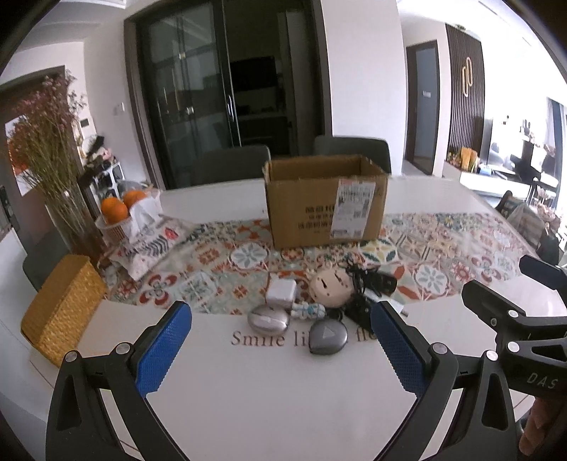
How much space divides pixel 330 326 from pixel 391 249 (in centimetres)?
24.8

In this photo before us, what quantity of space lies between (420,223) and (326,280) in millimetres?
355

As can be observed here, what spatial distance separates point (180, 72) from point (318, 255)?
5.917 feet

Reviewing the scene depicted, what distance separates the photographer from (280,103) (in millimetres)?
2835

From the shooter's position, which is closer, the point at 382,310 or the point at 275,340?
the point at 382,310

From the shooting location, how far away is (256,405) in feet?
0.73

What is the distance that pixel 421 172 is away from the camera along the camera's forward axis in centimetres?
279.0

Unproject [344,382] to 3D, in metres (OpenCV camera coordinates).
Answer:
(0.084, 0.187, 0.236)

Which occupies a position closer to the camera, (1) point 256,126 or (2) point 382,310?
(2) point 382,310

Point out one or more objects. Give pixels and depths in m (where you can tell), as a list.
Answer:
- round pink toy (331, 286): 0.330 m
- shiny oval case (268, 318): 0.299 m
- white square plug (281, 293): 0.337 m
- brown cardboard box (324, 206): 0.397 m
- bumpy woven yellow basket (64, 305)

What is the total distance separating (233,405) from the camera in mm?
222

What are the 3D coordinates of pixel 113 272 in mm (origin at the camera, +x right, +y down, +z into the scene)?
(-437, 82, 443)

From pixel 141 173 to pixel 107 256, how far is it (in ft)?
5.16

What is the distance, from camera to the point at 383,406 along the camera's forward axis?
197 mm

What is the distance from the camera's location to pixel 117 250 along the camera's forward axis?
0.43m

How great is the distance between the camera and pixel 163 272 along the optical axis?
0.44m

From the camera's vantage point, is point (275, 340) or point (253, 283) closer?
point (275, 340)

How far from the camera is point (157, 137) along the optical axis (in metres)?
1.53
